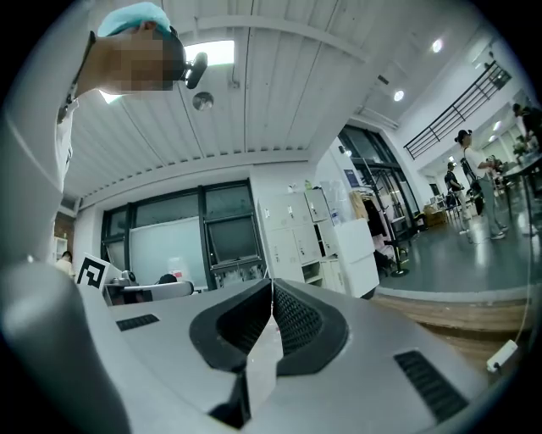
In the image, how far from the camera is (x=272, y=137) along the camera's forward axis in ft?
6.296

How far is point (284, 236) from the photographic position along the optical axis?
1459mm

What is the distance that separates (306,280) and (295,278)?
0.645 feet

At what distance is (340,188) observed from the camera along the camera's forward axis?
1776 millimetres

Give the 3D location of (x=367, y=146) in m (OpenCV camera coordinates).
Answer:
(3.425, -2.579, 3.644)

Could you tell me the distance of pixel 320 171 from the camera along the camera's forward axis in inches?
93.46

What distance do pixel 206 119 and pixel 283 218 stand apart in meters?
1.623

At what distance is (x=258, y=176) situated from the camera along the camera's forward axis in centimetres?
212.5

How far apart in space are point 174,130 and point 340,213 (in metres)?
2.524

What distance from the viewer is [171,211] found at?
203.4 centimetres

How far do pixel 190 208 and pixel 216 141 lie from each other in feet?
4.073

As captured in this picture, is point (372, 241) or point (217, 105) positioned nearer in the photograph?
point (217, 105)

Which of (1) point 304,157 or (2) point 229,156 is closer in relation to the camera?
(2) point 229,156

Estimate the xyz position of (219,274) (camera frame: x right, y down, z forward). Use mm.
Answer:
(-859, 929, 1934)

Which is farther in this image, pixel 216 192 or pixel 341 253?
pixel 216 192

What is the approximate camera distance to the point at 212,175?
201.6 centimetres

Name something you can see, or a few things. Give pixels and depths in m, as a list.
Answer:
- open door (357,252): 1.440 m

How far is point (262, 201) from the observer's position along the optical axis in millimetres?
1541
